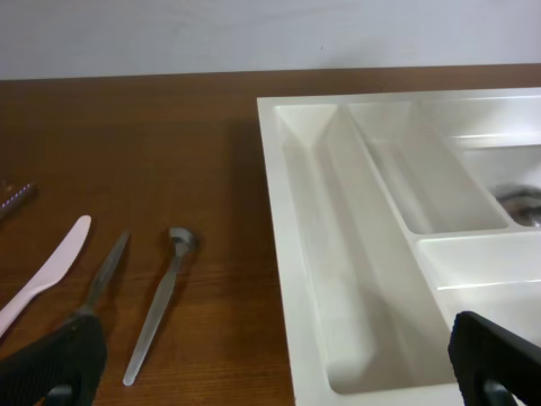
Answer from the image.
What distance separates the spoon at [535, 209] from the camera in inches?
about 12.9 inches

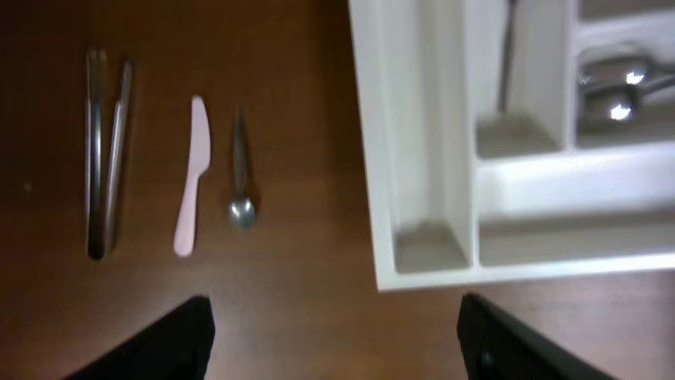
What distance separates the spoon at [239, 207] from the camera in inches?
about 14.8 inches

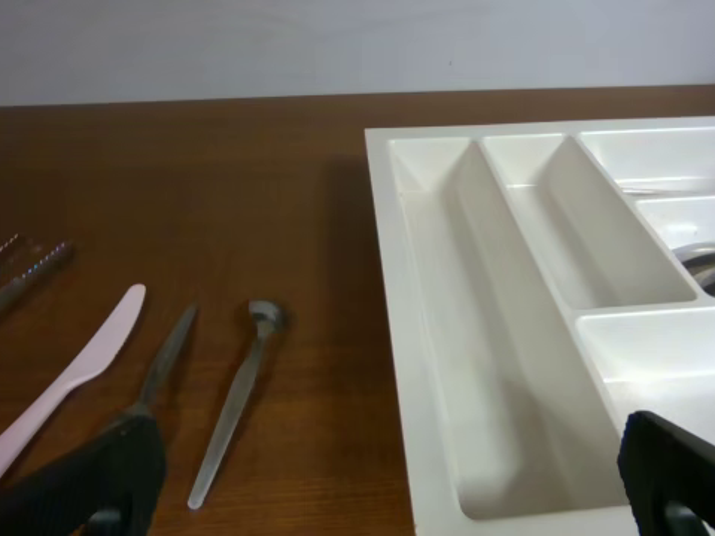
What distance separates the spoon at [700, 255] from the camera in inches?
about 13.8 inches

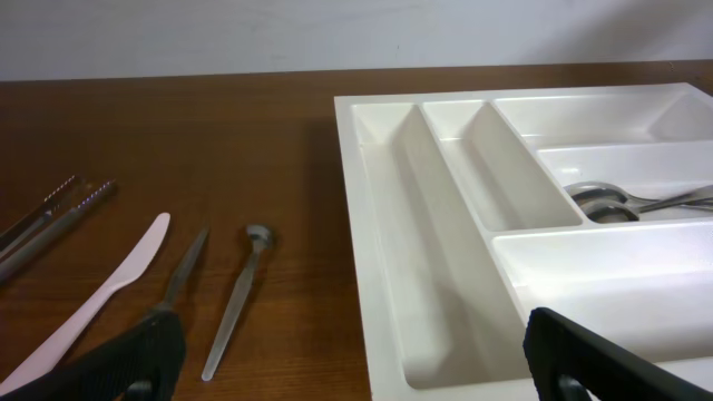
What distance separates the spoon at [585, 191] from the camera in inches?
about 13.8 inches

